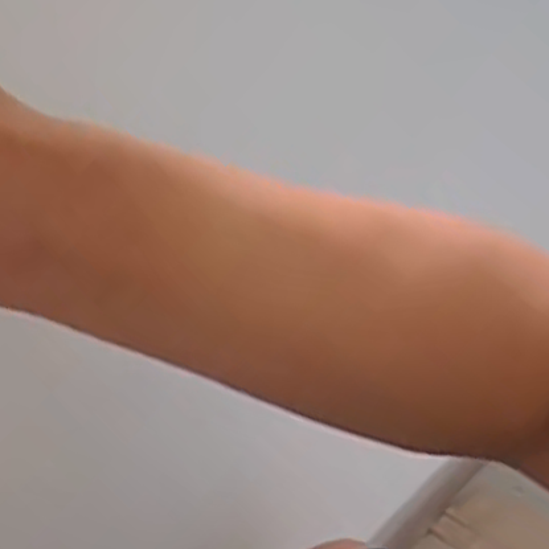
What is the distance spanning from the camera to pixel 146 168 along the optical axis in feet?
0.79

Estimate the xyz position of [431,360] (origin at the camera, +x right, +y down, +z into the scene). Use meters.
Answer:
(0.052, 0.029, 0.305)

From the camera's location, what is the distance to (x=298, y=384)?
30.1 cm

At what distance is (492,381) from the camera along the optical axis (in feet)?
1.02

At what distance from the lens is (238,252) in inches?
10.55

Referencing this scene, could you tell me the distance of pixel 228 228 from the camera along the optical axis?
26.4 cm

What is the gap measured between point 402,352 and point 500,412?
0.141ft

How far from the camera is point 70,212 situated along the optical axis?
231 mm

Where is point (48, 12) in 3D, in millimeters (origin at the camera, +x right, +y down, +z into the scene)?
(-170, -195, 656)

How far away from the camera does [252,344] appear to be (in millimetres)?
284

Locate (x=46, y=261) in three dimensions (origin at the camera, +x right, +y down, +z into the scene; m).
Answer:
(-0.062, -0.004, 0.235)

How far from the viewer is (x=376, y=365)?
0.990 ft

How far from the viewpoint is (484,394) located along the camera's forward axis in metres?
0.31
